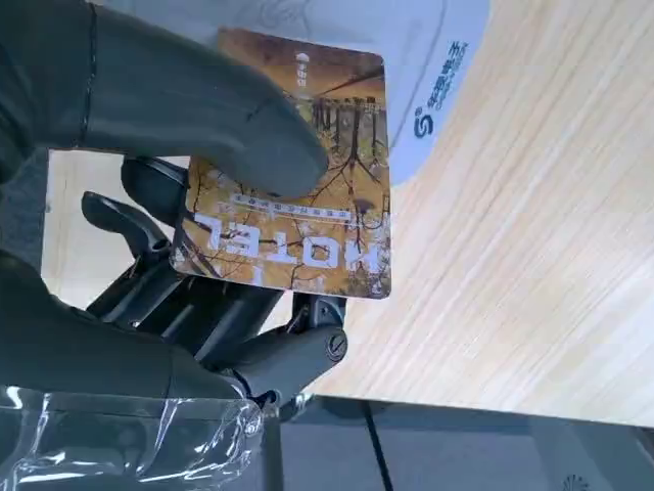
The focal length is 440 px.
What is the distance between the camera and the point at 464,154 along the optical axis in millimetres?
210

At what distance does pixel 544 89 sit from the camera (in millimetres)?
198

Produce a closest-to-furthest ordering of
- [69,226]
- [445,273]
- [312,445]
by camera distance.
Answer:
[69,226], [445,273], [312,445]

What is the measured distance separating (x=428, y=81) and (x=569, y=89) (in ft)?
0.275

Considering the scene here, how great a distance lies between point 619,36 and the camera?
0.191m

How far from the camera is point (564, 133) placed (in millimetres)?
214

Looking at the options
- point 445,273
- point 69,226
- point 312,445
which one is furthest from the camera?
point 312,445

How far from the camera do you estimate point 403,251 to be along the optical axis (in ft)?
0.774

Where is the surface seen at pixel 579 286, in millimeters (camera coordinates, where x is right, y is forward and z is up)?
(160, 284, -26)

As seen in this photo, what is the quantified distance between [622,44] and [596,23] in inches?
0.74

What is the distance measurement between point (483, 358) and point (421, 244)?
0.398 ft

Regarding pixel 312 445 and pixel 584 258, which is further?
pixel 312 445

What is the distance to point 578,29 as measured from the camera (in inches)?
7.32

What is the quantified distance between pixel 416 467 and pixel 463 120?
209.3cm

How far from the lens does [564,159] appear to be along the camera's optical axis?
223 millimetres

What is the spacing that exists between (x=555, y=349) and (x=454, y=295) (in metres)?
0.112

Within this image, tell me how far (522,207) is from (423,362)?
123 mm

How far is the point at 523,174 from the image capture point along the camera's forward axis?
0.732 ft

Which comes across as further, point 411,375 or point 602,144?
point 411,375

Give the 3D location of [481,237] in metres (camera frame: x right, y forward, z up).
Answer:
(0.084, 0.242, 0.004)

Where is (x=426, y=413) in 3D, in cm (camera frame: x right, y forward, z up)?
(39.1, 174.3, -66.3)

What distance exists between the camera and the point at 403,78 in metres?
0.157
